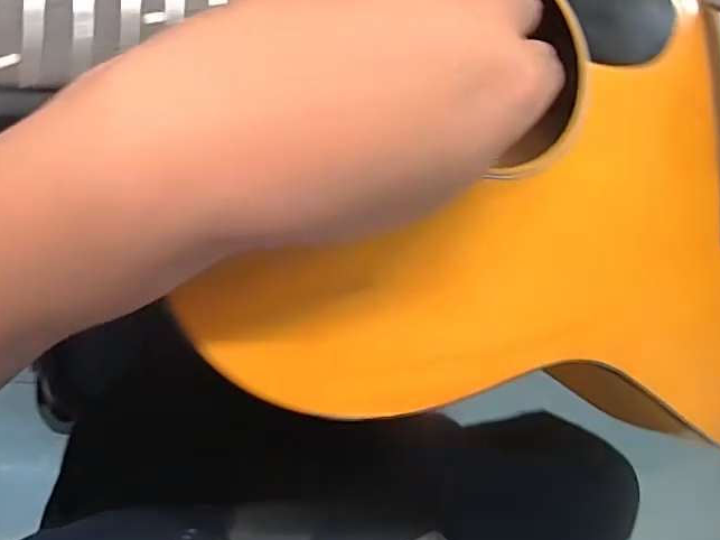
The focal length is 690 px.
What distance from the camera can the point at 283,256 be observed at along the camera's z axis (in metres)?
0.24

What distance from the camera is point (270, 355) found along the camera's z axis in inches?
9.47

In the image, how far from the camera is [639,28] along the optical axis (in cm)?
38.4

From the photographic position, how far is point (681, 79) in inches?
11.91

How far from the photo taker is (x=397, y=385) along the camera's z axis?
258mm
